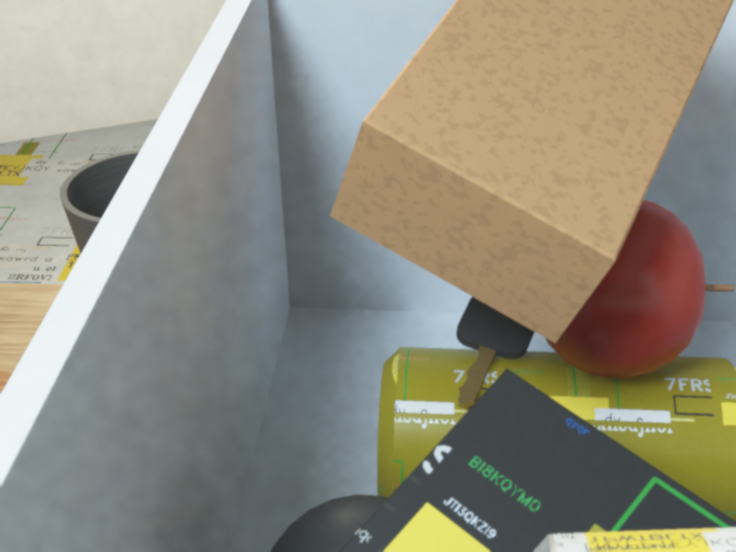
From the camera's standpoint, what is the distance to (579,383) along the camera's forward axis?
0.371m

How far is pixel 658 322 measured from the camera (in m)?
0.337

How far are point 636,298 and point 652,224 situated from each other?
2.6 cm

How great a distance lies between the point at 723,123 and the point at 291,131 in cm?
18.7

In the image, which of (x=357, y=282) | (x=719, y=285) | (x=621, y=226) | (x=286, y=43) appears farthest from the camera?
(x=357, y=282)

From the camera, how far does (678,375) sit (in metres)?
0.373

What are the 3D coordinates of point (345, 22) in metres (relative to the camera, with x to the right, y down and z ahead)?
(-0.009, -0.105, 0.442)

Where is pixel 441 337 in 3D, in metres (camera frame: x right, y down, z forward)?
(0.035, 0.029, 0.502)

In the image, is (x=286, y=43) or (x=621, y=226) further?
(x=286, y=43)

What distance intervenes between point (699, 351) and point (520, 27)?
22.7 centimetres

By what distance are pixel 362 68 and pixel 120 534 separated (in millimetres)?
252

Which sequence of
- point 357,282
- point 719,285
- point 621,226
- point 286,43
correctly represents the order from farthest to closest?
point 357,282 > point 286,43 > point 719,285 > point 621,226

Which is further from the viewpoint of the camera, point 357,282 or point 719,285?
point 357,282

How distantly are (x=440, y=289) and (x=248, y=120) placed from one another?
0.484 ft

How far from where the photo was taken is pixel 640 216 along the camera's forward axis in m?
0.344

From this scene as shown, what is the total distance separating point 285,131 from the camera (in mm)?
472

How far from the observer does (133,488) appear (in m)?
0.270

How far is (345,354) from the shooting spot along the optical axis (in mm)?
492

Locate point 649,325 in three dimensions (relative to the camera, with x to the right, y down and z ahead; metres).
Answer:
(0.090, 0.016, 0.337)

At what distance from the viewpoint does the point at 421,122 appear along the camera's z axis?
0.287 metres

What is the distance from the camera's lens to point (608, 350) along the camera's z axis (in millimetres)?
343

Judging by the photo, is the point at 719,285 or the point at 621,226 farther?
the point at 719,285

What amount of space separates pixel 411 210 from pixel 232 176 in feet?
0.338
